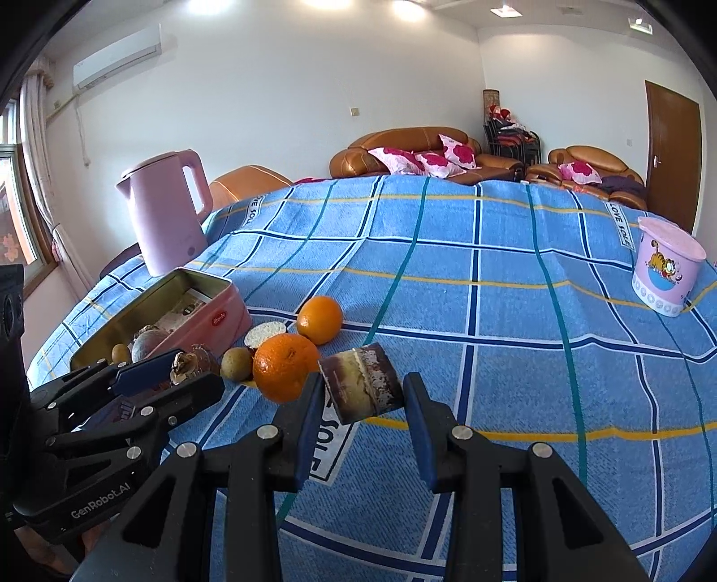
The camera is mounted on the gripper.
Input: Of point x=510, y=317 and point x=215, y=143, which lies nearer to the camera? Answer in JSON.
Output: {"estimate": "point x=510, y=317"}
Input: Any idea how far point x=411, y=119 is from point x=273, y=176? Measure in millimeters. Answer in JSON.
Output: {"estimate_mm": 2344}
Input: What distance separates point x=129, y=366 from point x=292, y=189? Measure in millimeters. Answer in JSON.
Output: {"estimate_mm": 411}
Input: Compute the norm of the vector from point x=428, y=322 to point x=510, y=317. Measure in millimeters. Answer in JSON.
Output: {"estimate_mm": 70}
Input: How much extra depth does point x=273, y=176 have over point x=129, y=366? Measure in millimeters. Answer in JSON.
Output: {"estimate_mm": 1025}
